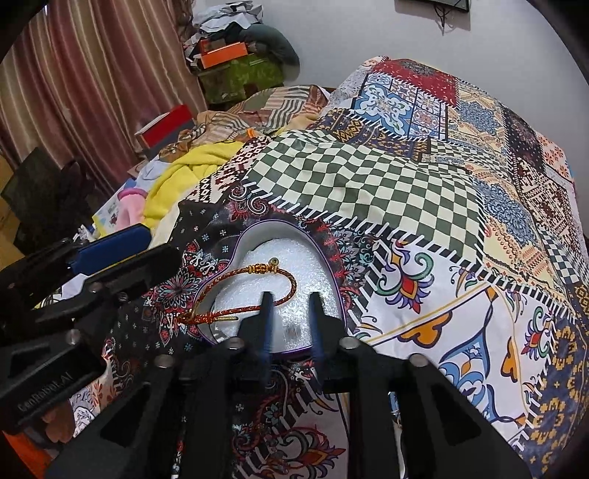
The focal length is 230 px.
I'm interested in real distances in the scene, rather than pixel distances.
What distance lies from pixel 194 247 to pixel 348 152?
0.190 m

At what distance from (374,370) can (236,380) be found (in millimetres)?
47

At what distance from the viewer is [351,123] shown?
38.2 centimetres

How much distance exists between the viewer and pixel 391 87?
0.394 meters

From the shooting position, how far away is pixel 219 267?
197 mm

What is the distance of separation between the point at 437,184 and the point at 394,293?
11.9 cm

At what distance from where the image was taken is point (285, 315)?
13.8 centimetres

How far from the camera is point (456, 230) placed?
14.9 cm

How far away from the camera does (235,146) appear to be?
1.326 ft

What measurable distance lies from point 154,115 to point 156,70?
1.179ft

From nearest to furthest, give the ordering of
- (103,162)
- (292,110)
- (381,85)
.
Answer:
(381,85), (292,110), (103,162)

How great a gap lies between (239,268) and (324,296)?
0.062 meters

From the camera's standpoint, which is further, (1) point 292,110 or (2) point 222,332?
(1) point 292,110

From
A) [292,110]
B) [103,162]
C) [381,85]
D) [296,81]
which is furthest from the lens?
[296,81]

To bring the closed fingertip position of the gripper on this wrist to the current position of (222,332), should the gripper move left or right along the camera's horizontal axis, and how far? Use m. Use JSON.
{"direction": "left", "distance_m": 0.043}

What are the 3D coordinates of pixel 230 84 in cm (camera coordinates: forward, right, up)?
(116.3, -36.3, 102.0)

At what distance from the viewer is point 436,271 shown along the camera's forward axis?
0.135 meters

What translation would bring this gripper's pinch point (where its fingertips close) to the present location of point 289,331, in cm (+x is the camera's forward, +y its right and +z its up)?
(0.1, 0.0, -1.6)

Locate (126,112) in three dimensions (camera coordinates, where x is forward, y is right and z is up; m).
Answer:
(1.067, -1.099, 0.895)

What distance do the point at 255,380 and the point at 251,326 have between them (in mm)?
30

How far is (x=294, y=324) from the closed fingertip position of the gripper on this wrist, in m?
0.014

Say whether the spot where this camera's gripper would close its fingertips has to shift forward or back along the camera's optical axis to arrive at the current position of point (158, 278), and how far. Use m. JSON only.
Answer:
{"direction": "back", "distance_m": 0.029}

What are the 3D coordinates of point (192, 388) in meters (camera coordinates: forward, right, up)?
(0.063, -0.033, -0.051)

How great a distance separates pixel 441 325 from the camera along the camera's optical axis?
0.122m

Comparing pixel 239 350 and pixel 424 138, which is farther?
pixel 424 138

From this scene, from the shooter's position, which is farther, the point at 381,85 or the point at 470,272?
the point at 381,85

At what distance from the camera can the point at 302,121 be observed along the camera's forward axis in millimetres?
478
